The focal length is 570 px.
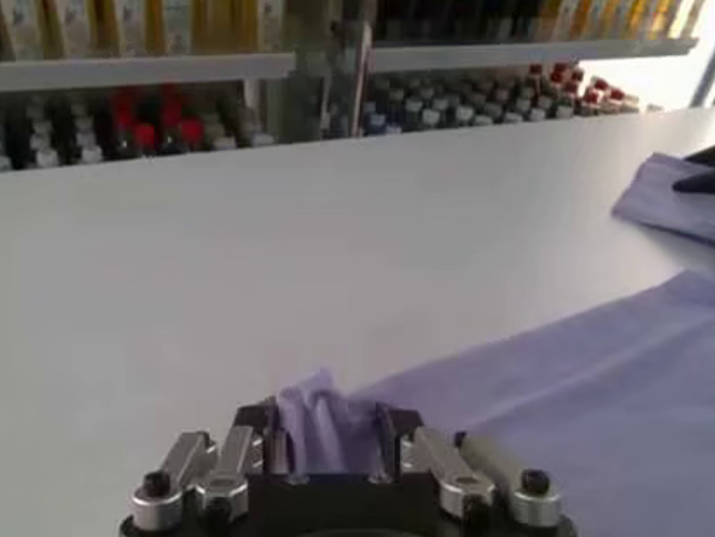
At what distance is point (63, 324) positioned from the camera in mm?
236

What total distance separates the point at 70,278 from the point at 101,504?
0.12 m

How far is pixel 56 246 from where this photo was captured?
275mm

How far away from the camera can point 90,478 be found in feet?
0.61

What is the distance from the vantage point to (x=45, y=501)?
17.4cm

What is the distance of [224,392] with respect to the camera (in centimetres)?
22.4

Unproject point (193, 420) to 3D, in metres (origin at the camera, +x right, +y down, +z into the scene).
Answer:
(-0.068, 0.063, 0.229)

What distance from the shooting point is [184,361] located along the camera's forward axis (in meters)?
0.23

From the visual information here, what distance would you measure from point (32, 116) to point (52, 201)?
695 mm

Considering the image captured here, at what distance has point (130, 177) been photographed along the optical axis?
1.113 feet

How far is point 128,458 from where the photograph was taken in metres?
0.20

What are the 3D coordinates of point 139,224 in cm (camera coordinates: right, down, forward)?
(-12.0, -2.4, 30.3)

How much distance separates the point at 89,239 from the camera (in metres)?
0.28

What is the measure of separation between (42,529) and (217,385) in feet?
0.26

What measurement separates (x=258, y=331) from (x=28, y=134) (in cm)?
81.2

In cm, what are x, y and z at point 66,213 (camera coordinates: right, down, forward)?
(-16.0, -3.0, 29.8)
